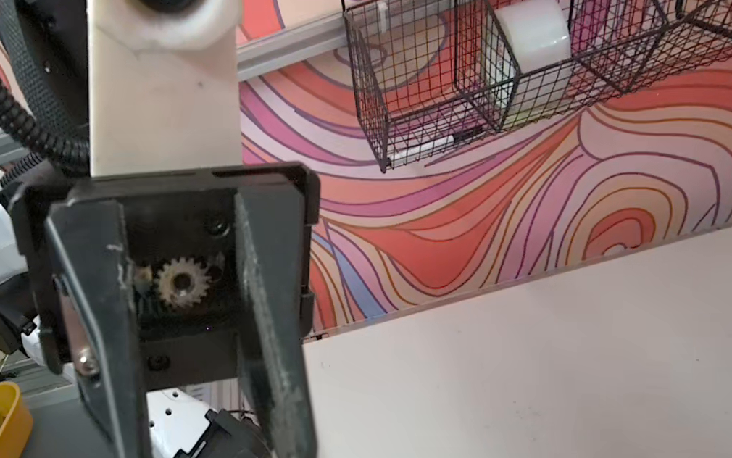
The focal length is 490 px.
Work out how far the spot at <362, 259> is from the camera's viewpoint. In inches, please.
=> About 30 inches.
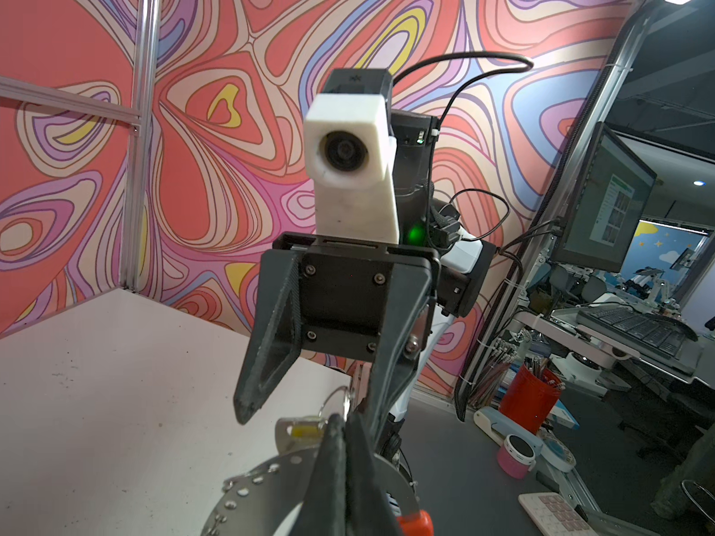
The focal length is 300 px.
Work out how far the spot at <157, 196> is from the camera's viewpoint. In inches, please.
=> About 32 inches.
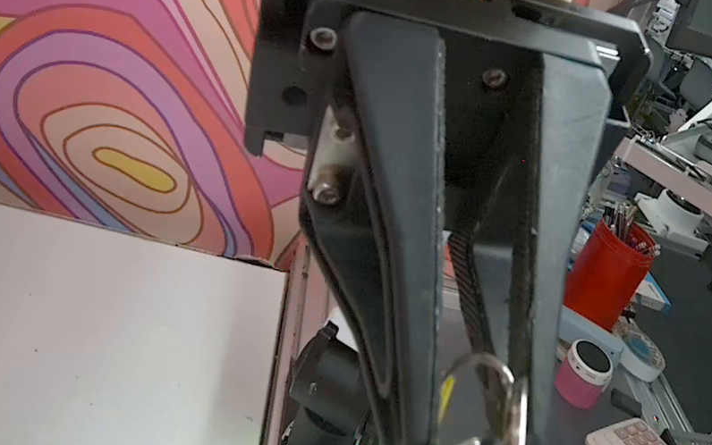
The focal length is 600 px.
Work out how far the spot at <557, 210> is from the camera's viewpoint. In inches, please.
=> About 5 inches.
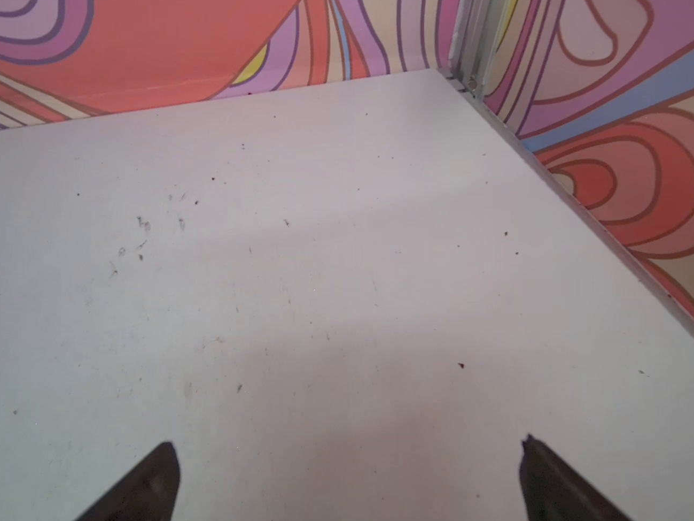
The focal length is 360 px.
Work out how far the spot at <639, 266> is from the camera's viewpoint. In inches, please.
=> About 12 inches.
